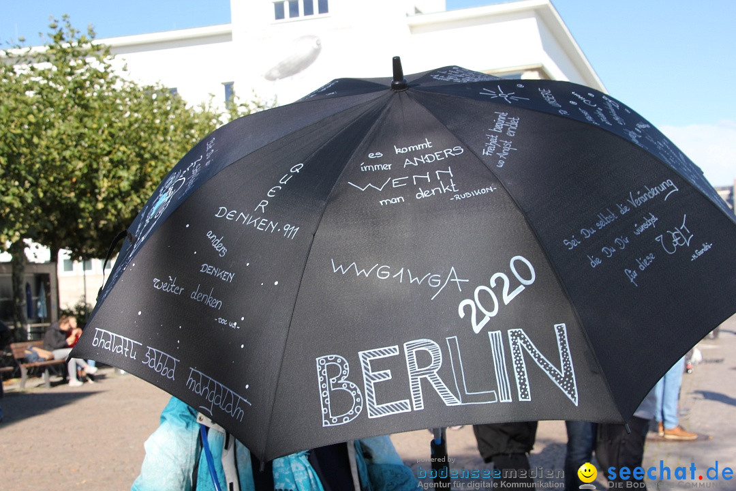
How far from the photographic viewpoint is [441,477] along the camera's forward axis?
8.95 ft

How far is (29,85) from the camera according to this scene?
17047 millimetres

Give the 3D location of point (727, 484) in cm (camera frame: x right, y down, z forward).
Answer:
(305, 203, 621)

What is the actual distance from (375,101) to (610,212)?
816 millimetres

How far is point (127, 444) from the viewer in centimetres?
899

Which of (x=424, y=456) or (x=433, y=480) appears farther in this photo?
(x=424, y=456)

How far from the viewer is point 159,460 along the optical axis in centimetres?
243

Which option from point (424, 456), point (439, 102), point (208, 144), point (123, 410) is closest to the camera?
point (439, 102)

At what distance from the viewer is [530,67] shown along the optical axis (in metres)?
31.6

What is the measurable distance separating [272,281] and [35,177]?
14.8m

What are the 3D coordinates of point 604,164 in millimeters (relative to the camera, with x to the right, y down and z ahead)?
(702, -239, 2172)

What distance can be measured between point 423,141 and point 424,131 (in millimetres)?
46

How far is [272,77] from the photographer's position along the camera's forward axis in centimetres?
3691

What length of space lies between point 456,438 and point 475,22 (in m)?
28.5

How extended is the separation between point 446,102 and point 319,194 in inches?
20.9

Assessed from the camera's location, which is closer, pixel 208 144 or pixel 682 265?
pixel 682 265

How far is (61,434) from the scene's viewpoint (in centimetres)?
977

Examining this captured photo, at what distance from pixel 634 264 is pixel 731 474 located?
547cm

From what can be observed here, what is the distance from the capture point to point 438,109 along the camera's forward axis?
7.42 feet

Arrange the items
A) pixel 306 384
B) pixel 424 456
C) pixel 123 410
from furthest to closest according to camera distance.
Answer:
pixel 123 410 > pixel 424 456 > pixel 306 384

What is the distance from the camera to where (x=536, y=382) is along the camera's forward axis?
1.84 meters

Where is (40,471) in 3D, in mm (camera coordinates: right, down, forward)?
(-3493, 2410, 7812)

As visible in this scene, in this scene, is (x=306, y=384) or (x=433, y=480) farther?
(x=433, y=480)
